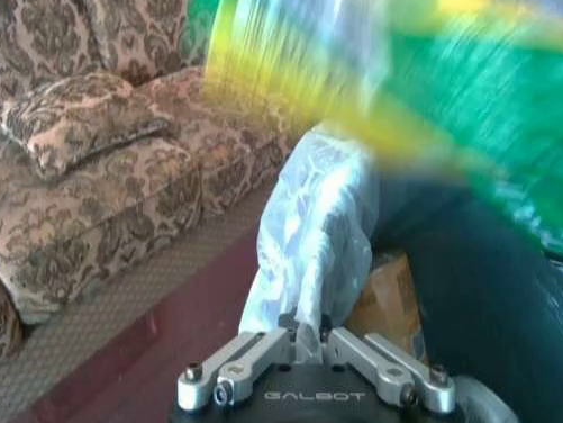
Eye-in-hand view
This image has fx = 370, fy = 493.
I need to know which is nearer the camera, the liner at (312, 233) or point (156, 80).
The nearer one is the liner at (312, 233).

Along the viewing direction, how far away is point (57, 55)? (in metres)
It's 1.33 metres away.

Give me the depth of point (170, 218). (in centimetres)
I'd say 114 centimetres.

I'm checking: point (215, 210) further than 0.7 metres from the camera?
Yes.

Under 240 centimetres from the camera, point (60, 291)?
Yes.

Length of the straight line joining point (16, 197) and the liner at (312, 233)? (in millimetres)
They're about 1089 millimetres apart.

